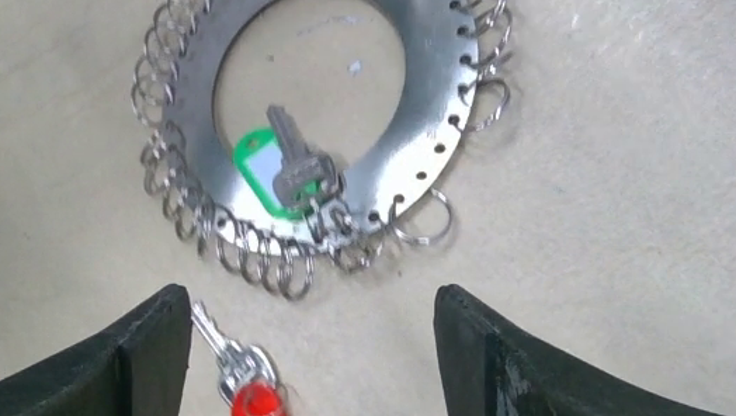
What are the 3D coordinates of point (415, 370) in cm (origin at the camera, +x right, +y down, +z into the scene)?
(1.6, 5.7, 21.2)

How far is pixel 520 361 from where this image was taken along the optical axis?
0.313 feet

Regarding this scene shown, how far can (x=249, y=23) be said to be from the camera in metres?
0.268

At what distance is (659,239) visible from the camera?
196 millimetres

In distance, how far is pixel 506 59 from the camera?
0.224 metres

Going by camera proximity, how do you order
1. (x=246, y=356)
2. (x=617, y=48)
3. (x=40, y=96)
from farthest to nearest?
(x=40, y=96), (x=246, y=356), (x=617, y=48)

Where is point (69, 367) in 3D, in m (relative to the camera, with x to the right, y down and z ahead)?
(-0.045, 0.024, 0.088)

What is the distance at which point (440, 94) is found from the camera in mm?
227

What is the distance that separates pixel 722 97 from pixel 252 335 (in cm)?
18.0

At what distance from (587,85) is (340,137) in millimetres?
90

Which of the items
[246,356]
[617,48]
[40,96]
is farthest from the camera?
[40,96]

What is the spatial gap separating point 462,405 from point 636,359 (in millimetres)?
92

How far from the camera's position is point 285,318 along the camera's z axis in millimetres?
233

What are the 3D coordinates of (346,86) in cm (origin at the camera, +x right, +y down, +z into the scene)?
(-0.9, -4.8, 24.5)

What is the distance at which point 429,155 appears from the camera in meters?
0.224

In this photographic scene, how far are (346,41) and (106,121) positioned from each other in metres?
0.125

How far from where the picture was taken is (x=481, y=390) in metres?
0.109

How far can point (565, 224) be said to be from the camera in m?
0.206

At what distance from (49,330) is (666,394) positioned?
0.833 feet

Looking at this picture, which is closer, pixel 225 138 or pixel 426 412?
pixel 426 412

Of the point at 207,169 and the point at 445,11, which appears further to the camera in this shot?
the point at 207,169

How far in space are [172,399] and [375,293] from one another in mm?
109

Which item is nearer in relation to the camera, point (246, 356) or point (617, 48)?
point (617, 48)
